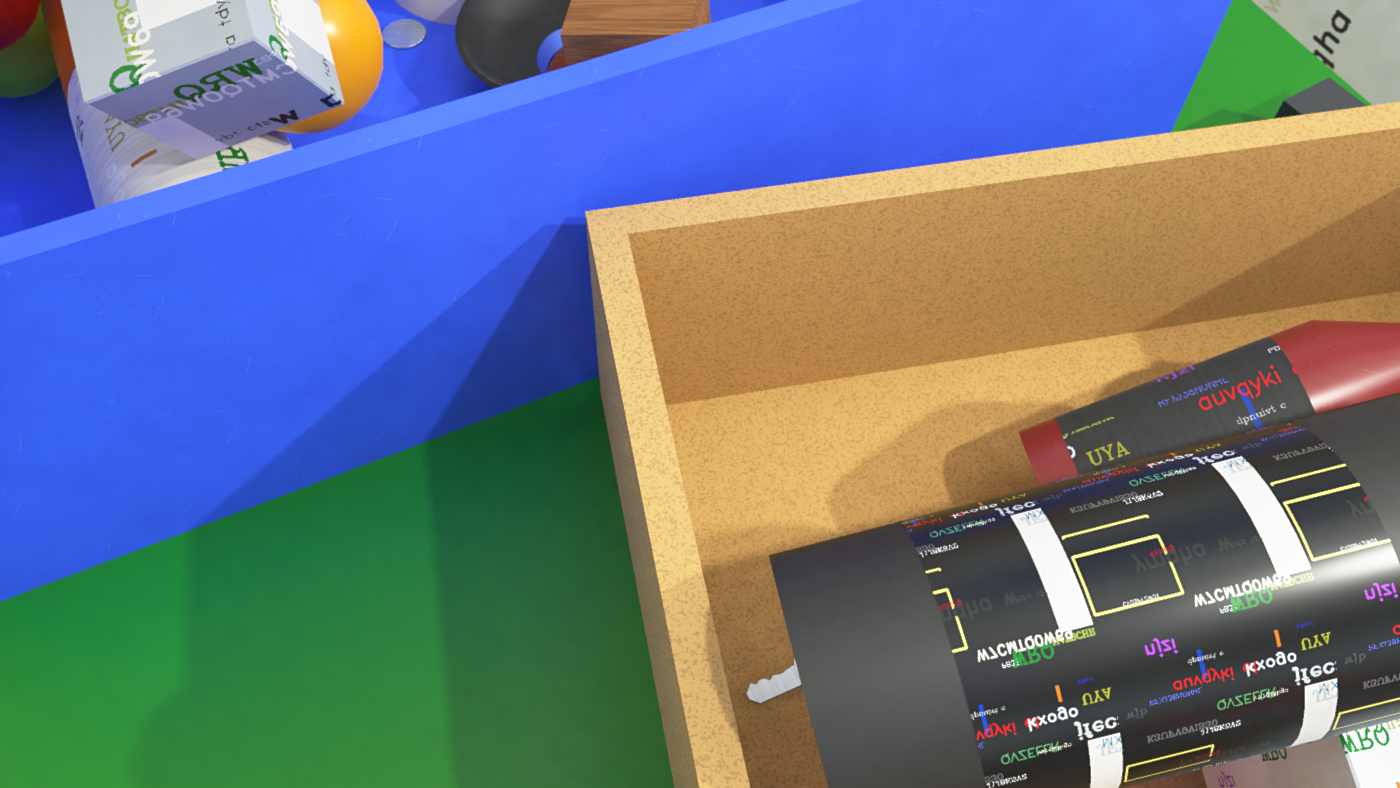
Input: Does the camera see point [630, 694] at a greater distance than the coin at [404, 34]?
Output: no
Input: Depth reading at point [1121, 373]?
Output: 552 millimetres
Input: Looking at this photo, would you say point [1239, 332] is nearer to the camera than point [953, 183]?
Output: no
Input: Say the depth of point [375, 328].
Output: 457 millimetres
Input: ok so point [1128, 669] and point [1325, 116], which one is further away from the camera in this shot
Output: point [1325, 116]
